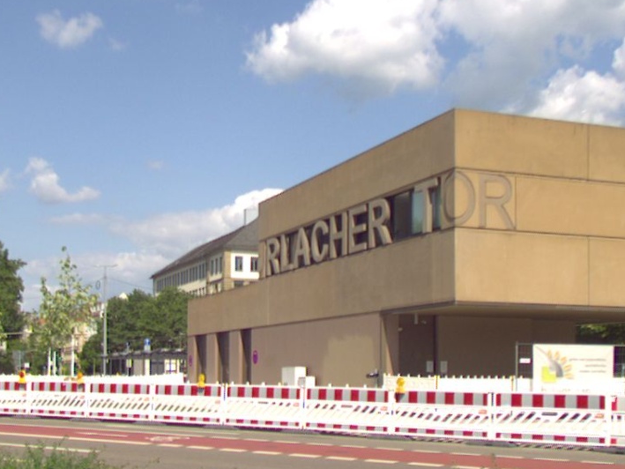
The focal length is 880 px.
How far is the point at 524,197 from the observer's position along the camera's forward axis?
2331 cm

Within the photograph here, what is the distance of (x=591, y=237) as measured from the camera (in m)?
24.1

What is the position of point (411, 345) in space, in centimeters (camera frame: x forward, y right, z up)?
(2561, 280, -309)

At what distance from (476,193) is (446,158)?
3.71 feet

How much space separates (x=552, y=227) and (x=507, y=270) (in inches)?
70.6

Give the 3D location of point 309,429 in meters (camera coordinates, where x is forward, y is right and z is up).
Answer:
(19.68, -0.05, -4.28)

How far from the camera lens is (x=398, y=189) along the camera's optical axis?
81.6ft

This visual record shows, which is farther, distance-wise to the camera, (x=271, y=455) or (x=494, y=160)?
(x=494, y=160)

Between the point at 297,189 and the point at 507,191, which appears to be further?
the point at 297,189

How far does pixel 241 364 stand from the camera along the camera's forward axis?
35.2 meters

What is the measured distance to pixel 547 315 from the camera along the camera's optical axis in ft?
82.5

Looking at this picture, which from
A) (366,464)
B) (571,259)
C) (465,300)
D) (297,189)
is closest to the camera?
(366,464)

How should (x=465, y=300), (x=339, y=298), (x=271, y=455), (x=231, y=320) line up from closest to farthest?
1. (x=271, y=455)
2. (x=465, y=300)
3. (x=339, y=298)
4. (x=231, y=320)

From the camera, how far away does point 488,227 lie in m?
22.8

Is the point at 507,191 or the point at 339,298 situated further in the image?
the point at 339,298

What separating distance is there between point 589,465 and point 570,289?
412 inches

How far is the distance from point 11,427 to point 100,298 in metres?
12.1

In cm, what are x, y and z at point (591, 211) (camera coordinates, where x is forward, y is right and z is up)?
(2414, 710, 51)

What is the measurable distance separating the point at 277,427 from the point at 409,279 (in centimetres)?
608

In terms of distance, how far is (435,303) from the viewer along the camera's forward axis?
2275 cm

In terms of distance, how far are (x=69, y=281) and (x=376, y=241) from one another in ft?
41.9

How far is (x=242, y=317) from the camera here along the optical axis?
3499cm

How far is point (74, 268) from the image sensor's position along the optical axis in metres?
32.7
